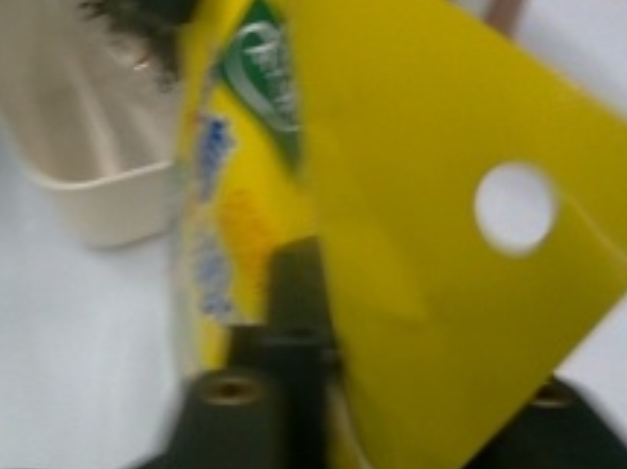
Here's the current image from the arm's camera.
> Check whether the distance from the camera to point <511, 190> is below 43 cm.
yep
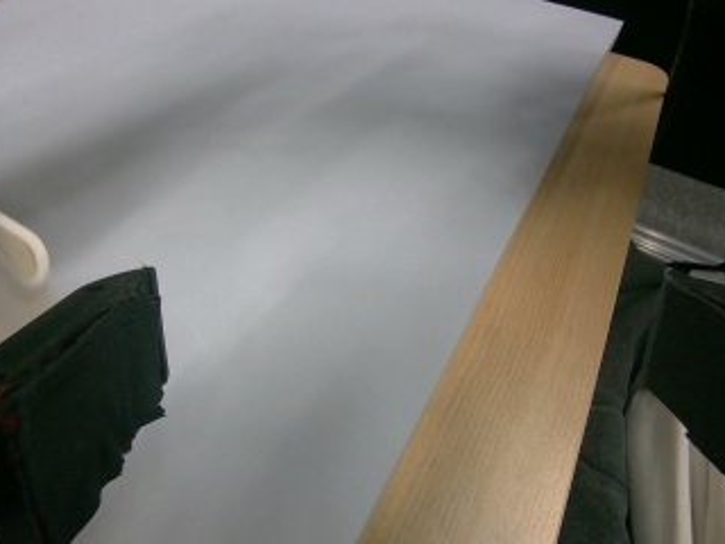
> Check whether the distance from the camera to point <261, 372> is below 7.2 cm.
nope
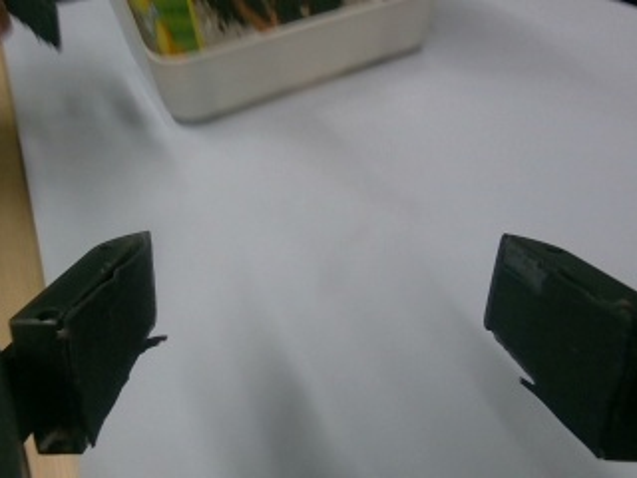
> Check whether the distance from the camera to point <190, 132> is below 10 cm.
nope
